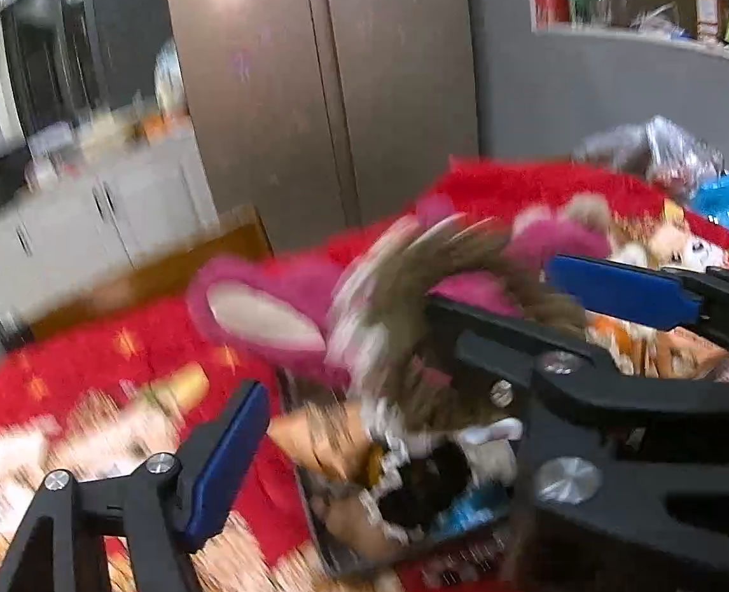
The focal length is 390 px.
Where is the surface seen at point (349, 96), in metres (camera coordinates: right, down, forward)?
(-0.049, -0.581, 1.038)

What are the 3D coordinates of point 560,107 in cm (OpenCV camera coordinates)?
(54.1, -52.1, 89.6)

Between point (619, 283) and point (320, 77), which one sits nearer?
point (619, 283)

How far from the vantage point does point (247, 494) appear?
0.21 m

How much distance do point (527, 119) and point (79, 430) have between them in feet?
4.16

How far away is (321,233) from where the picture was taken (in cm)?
125.1

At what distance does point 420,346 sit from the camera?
11.1 cm

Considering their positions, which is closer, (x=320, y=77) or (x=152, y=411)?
(x=152, y=411)

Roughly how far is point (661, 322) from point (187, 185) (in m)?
1.58

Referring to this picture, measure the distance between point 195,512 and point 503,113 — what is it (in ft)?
4.39

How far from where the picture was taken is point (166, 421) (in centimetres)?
25.8

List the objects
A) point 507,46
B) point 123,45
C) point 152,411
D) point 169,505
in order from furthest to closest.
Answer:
point 123,45 > point 507,46 > point 152,411 > point 169,505

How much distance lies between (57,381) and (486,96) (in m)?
1.37

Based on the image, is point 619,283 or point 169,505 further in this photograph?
point 619,283

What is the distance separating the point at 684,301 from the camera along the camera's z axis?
0.09 meters

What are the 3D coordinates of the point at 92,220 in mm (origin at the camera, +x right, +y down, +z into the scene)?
(-1116, -291, 1293)

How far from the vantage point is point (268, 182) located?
3.638 ft

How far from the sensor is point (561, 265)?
128 mm

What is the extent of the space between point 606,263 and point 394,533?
140 millimetres

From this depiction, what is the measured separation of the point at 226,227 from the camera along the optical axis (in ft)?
1.65

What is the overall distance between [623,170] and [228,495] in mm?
718

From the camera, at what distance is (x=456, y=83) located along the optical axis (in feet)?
3.63

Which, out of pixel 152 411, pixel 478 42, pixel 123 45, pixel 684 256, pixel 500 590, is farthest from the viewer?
pixel 123 45
